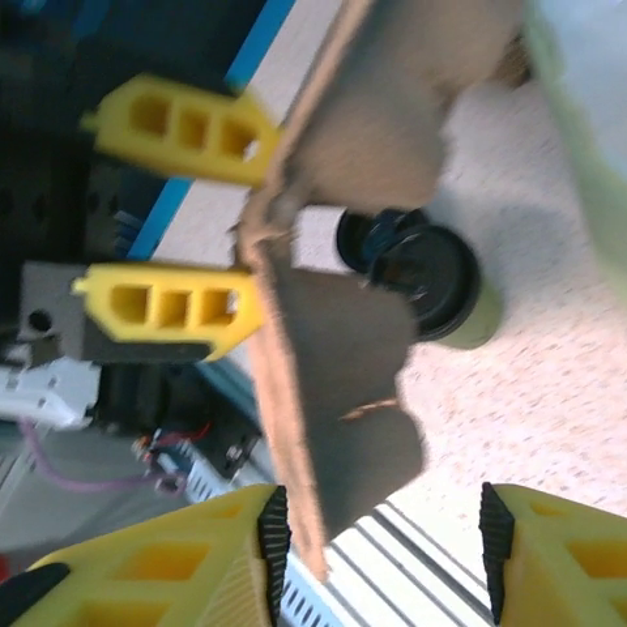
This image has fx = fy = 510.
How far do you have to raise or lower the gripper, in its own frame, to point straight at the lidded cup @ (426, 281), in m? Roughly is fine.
0.06 m down
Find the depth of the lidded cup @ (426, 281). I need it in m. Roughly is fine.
0.36 m
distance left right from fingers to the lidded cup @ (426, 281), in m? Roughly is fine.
0.03 m to the right
